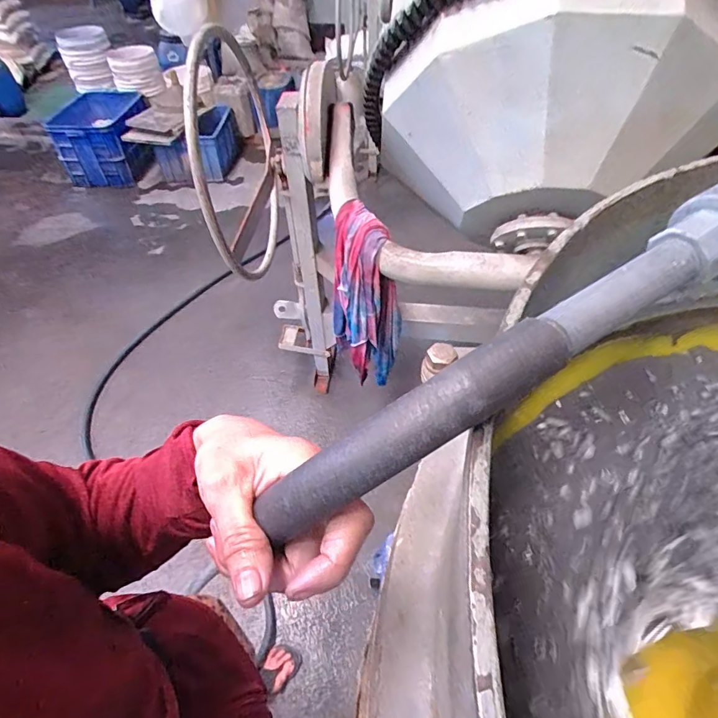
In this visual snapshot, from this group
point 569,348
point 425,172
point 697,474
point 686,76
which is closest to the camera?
point 569,348

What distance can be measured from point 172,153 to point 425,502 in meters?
2.780

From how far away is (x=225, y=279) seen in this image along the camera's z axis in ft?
7.048

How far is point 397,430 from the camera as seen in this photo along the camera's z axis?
0.550 feet

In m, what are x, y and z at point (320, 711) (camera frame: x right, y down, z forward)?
(-0.094, 0.869, 1.113)

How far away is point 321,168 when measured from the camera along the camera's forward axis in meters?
1.063

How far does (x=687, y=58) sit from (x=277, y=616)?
1539 millimetres

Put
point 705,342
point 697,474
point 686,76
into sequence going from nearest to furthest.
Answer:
point 697,474 → point 705,342 → point 686,76

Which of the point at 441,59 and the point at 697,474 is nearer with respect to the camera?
the point at 697,474

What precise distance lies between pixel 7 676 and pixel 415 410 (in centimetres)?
20.6

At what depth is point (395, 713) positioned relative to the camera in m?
0.233

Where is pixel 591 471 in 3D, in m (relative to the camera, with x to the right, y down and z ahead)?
(0.209, 0.101, 0.405)

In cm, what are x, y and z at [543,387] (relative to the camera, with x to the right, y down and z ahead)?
(17.9, 2.7, 43.7)

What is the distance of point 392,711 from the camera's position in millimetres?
233

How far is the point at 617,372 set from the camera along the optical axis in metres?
0.469

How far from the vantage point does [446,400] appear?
0.165 meters

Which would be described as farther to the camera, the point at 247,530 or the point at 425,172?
the point at 425,172

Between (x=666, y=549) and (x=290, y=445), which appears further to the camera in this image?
(x=666, y=549)

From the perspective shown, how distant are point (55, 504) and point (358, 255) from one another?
881 millimetres

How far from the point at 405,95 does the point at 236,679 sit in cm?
102.7

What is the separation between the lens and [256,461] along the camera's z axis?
0.217 metres

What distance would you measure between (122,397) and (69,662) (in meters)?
1.823

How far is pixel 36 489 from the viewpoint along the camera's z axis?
0.258 m
